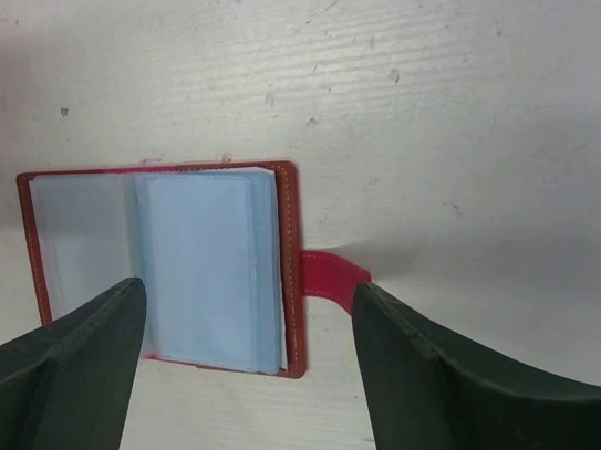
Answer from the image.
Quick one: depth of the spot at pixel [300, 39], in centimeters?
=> 20.1 cm.
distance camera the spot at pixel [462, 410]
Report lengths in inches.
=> 2.9 in.
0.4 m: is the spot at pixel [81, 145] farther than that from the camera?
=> No.
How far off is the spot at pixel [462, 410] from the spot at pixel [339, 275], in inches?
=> 5.6 in.
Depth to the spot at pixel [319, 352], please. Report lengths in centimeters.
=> 22.9 cm.
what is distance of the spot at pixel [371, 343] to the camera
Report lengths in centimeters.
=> 12.5 cm.
